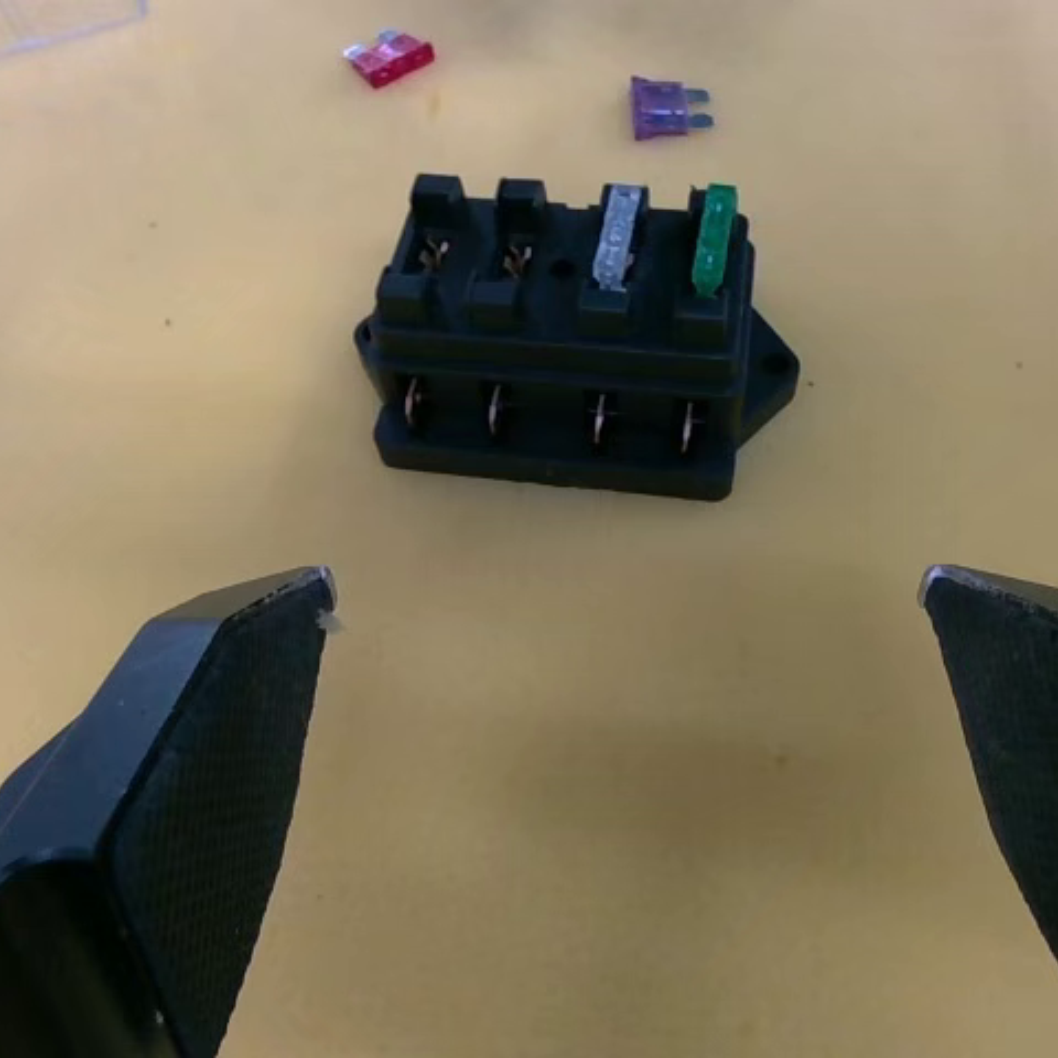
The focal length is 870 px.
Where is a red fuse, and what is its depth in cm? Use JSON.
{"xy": [389, 58], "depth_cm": 21.4}
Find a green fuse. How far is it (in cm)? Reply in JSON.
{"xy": [713, 236], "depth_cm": 13.1}
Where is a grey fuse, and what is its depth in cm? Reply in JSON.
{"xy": [620, 232], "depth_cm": 13.4}
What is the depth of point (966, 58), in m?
0.200
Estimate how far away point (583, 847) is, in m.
0.118
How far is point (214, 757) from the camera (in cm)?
7.0
